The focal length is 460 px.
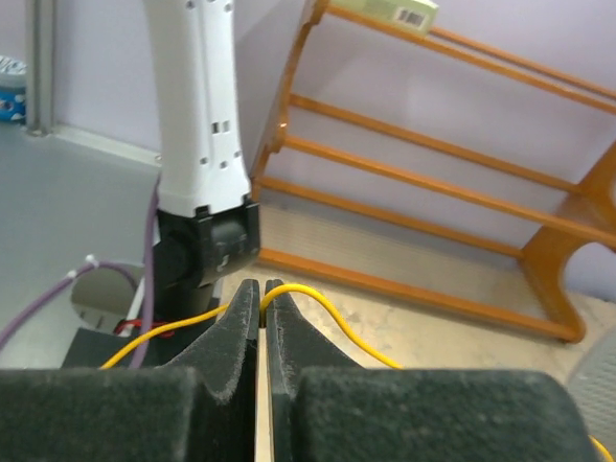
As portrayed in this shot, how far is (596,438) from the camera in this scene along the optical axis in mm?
225

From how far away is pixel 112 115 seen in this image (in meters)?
0.639

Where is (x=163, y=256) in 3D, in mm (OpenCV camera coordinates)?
(-122, 22, 373)

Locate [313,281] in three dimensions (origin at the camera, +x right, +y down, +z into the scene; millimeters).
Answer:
(5, 65, 582)

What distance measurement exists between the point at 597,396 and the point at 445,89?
0.494 m

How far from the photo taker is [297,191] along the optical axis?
703 millimetres

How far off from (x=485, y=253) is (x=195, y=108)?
60.7 centimetres

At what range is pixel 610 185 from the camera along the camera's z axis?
2.190 ft

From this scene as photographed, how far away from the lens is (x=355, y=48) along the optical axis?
598mm

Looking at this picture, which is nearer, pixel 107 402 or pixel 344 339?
pixel 107 402

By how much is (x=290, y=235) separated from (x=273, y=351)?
55.3cm

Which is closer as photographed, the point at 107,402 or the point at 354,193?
the point at 107,402

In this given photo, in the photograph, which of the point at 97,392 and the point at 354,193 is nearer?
the point at 97,392

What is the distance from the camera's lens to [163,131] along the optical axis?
345 millimetres

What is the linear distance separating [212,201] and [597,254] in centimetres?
74.9

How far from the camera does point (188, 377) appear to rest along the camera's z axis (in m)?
0.034

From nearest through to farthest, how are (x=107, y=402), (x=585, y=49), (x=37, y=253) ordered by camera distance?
(x=107, y=402), (x=37, y=253), (x=585, y=49)

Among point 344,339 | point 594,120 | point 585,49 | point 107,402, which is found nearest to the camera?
point 107,402

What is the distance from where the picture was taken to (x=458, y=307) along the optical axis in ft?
2.011

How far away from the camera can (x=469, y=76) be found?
0.620 metres

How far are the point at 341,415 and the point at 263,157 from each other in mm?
573

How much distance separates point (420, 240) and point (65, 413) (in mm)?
743

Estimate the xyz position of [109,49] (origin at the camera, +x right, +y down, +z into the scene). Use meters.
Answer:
(-0.264, -0.241, 0.583)
